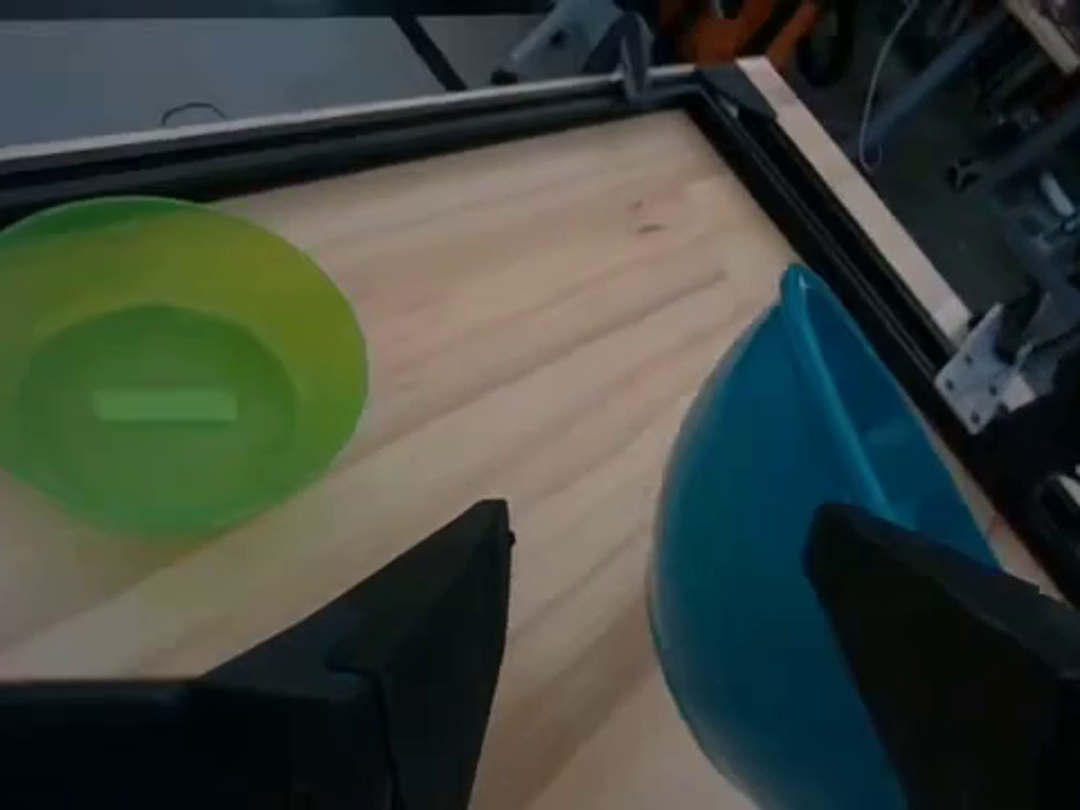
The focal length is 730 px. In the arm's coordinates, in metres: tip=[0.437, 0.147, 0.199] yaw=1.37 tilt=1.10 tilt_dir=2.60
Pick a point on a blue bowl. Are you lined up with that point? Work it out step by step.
Blue bowl: at (777, 565)
Going straight down, the gripper lands at: (333, 759)
Offset right in the image ≈ 0.024 m
Offset up in the image ≈ 0.004 m
Image right, in the arm's axes = (cos(yaw), sin(yaw)) = (cos(1.37), sin(1.37)) = (0.199, 0.980)
Image up, in the arm's axes = (-sin(yaw), cos(yaw)) = (-0.980, 0.199)
Move = offset right × image right + offset up × image up = 0.024 × (0.199, 0.980) + 0.004 × (-0.980, 0.199) = (0.001, 0.024) m
New position = tip + move = (0.437, 0.147) + (0.001, 0.024) = (0.438, 0.171) m
Distance to move = √(0.001² + 0.024²) = 0.024 m
Lined up (within 0.02 m)? 0.024 ≥ 0.02, so no
